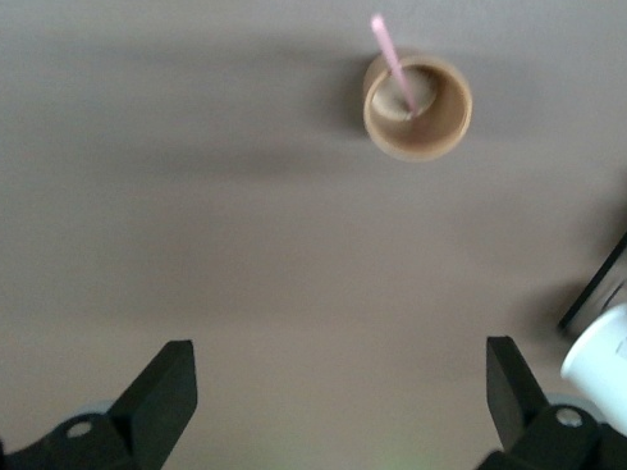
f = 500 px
What two moves in the plane normal to the approach direction would put the TCP in line with the brown cup seen at (422, 112)? I need it in centimetres. 6.0 centimetres right, 7.3 centimetres up.
What advance is still needed to bring the fingertips level with the brown cup seen at (422, 112)? I need it in centimetres. About 32.8 centimetres.
